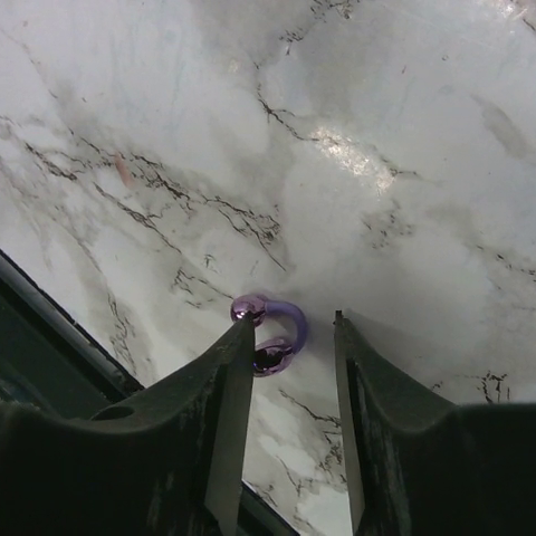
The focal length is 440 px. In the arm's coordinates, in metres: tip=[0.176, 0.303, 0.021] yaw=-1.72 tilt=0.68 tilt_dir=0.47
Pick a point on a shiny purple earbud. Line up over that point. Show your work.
Shiny purple earbud: at (273, 354)
Where the gripper would land: (304, 318)
Offset right in the image: about -0.008 m
Offset up in the image: about -0.012 m
Image right, in the arm's axes = (cos(yaw), sin(yaw)) = (cos(-1.72), sin(-1.72)) = (-0.149, -0.989)
Image up, in the arm's axes = (-sin(yaw), cos(yaw)) = (0.989, -0.149)
Move = offset right * image right + offset up * image up = -0.008 * (-0.149, -0.989) + (-0.012) * (0.989, -0.149) = (-0.011, 0.010) m
New position = tip + move = (0.176, 0.303) + (-0.011, 0.010) = (0.165, 0.313) m
Length of the move = sqrt((-0.011)^2 + 0.010^2) = 0.015 m
Lined up to begin with (within 0.02 m)? 0.015 < 0.02, so yes
